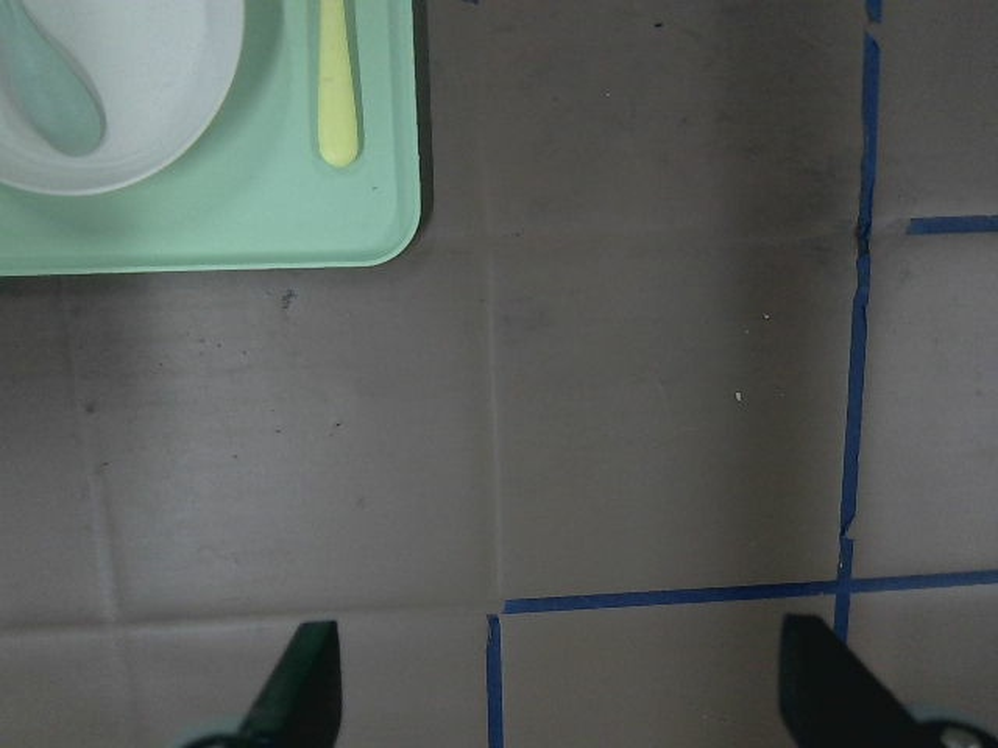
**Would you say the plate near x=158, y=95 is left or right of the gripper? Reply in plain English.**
The plate near x=158, y=95 lies to the gripper's left.

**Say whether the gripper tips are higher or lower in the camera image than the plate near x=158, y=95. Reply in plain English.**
The gripper tips are lower in the camera image.

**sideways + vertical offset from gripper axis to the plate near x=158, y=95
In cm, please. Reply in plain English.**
The alignment correction needed for the plate near x=158, y=95 in the gripper frame is 20.7cm to the left and 18.9cm up.

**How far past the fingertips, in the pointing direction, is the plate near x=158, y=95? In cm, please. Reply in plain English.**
In the pointing direction, the distance still to close between the jaws and the plate near x=158, y=95 is 26.3cm.

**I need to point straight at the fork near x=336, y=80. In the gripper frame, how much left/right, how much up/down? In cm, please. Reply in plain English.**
To line the gripper up with the fork near x=336, y=80 in its own frame, it should move 10.8cm to the left and 19.8cm up.

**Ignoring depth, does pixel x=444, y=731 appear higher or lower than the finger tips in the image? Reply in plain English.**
Pixel x=444, y=731 is lower in the image.

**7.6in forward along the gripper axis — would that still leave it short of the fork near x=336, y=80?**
Yes.

